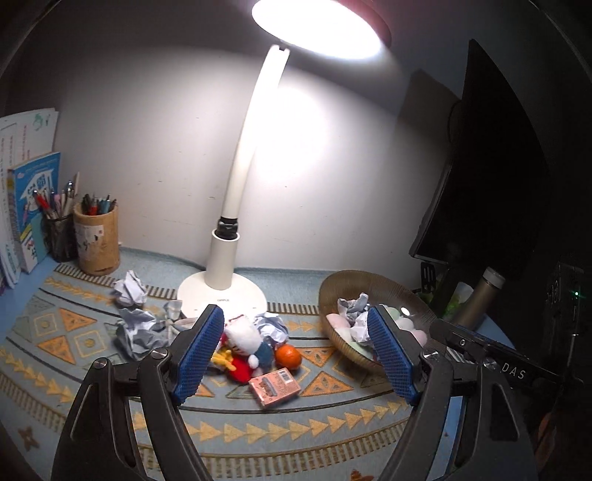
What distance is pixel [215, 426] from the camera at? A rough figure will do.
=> 19 centimeters
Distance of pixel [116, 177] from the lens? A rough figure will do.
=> 32 centimeters
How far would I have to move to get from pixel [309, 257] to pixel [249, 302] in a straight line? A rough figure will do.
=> 18 centimeters
